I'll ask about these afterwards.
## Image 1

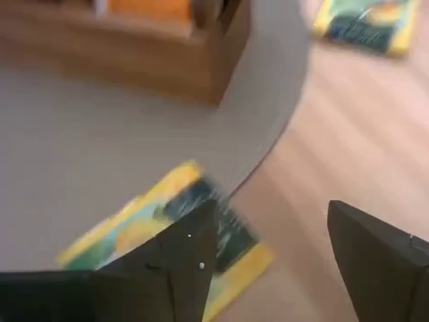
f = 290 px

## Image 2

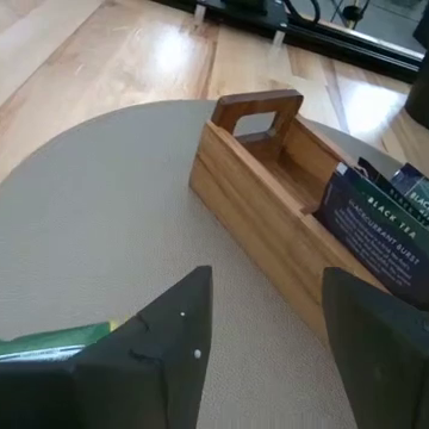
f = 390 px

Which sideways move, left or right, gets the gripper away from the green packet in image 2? right
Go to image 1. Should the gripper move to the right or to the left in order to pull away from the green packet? left
